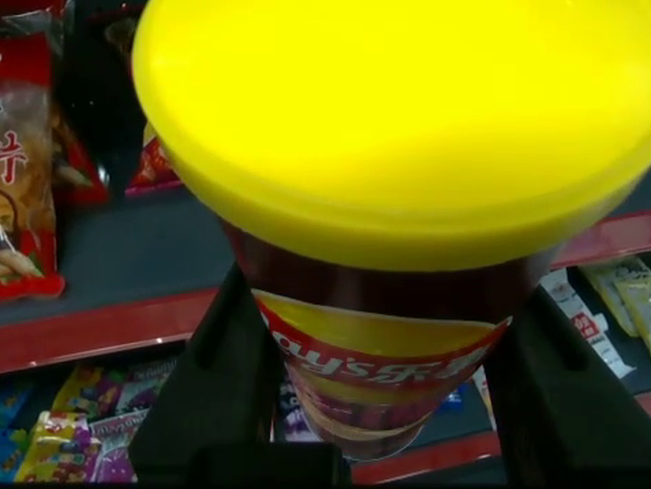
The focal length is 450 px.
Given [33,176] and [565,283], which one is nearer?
[33,176]

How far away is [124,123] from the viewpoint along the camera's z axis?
0.540 meters

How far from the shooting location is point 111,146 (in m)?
0.533

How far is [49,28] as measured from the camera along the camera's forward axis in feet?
1.565

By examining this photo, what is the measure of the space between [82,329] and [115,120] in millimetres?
282

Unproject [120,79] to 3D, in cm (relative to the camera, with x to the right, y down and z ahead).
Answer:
(-23.6, -19.0, 52.2)

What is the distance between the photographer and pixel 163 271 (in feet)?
1.296

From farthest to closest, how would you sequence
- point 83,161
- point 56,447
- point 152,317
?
1. point 56,447
2. point 83,161
3. point 152,317

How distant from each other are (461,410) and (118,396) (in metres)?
0.575

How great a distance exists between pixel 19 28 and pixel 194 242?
0.299 m

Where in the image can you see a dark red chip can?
[410, 122]

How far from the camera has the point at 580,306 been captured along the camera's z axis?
0.761 metres

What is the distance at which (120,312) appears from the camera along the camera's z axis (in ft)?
1.206

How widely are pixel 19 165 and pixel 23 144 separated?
0.023 metres

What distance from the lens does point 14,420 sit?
75.7cm

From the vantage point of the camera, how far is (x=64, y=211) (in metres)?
0.492

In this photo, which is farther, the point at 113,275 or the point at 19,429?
the point at 19,429

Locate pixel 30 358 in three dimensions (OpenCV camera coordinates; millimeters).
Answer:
(-248, 97, 378)
